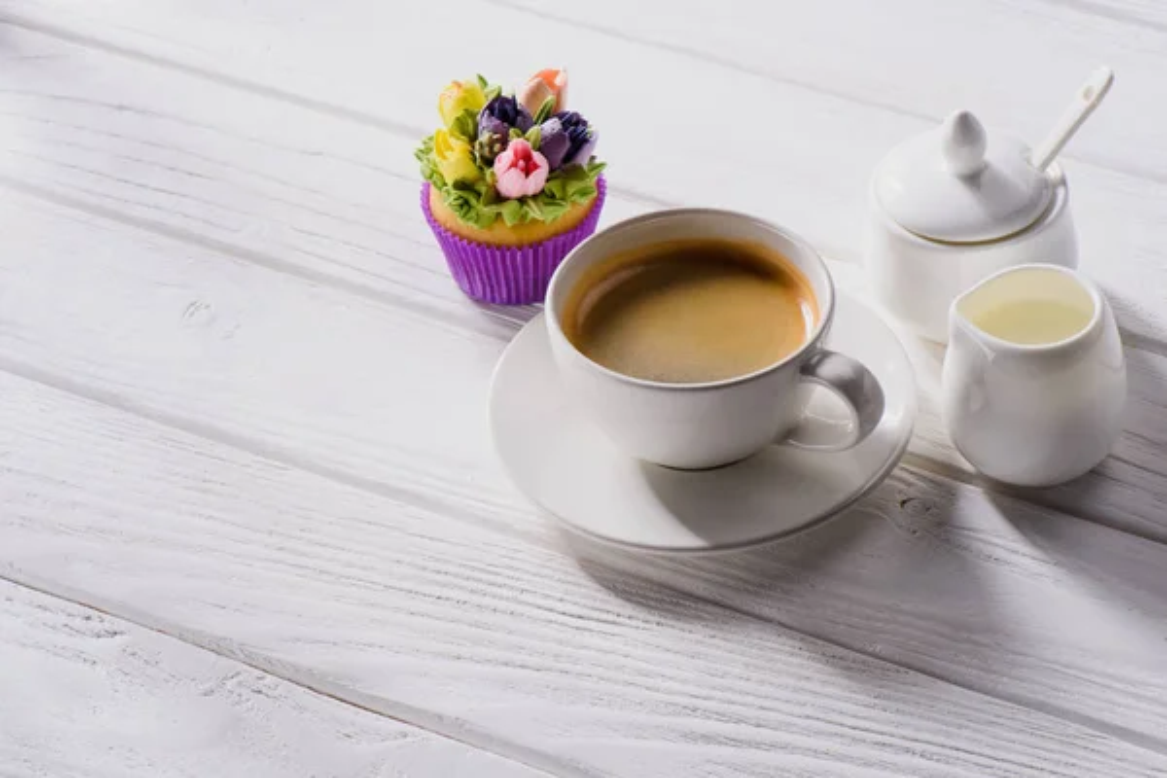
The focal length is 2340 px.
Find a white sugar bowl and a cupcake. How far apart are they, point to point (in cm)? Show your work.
White sugar bowl: pixel (959, 218), depth ≈ 85.6 cm
Cupcake: pixel (510, 185), depth ≈ 89.6 cm
Difference in the image plane ≈ 16.6 cm
Depth difference = 89.6 - 85.6 = 4.0 cm
Total distance = sqrt(difference in the image plane^2 + depth difference^2) = sqrt(16.6^2 + 4.0^2) = 17.1 cm
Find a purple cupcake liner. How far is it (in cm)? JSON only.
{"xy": [508, 261], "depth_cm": 90.9}
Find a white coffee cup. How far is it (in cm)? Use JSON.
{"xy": [710, 403], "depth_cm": 79.4}
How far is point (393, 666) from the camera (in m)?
0.804
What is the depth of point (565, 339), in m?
0.819
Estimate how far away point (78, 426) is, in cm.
89.2
